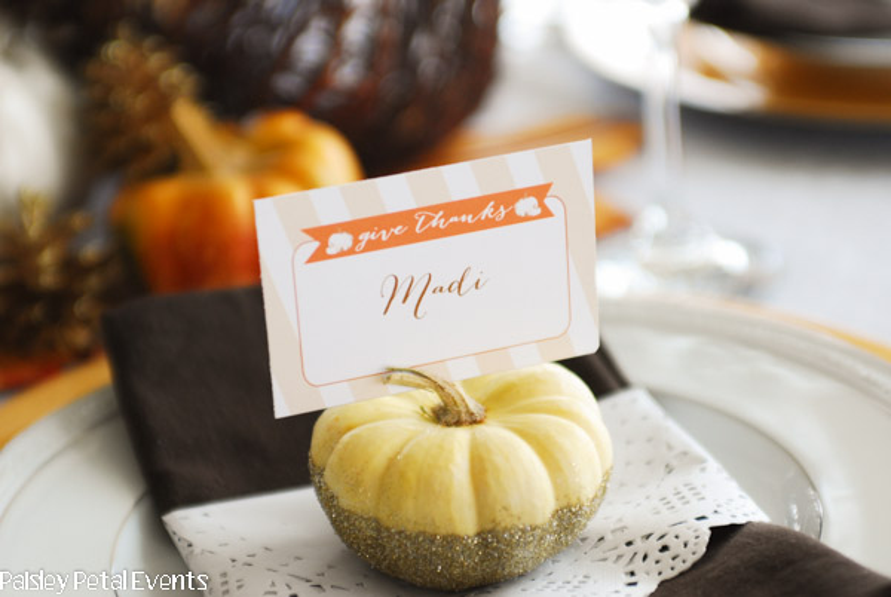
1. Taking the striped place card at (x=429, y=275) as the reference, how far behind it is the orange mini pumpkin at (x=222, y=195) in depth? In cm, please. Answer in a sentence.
How much farther the orange mini pumpkin at (x=222, y=195) is than the striped place card at (x=429, y=275) from the camera: 21.8 cm.
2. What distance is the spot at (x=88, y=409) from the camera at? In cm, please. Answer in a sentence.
The range from the camera to the spot at (x=88, y=409) is 43.8 cm.
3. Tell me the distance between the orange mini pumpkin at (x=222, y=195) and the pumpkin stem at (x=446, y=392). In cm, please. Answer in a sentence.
The Euclidean distance from the orange mini pumpkin at (x=222, y=195) to the pumpkin stem at (x=446, y=392) measures 24.3 cm.
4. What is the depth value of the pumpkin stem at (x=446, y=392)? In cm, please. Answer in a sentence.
From the look of it, the pumpkin stem at (x=446, y=392) is 36.4 cm from the camera.
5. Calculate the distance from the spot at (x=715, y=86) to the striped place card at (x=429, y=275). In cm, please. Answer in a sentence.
The direct distance between the spot at (x=715, y=86) and the striped place card at (x=429, y=275) works out to 38.4 cm.
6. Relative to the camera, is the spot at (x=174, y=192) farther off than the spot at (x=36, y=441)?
Yes
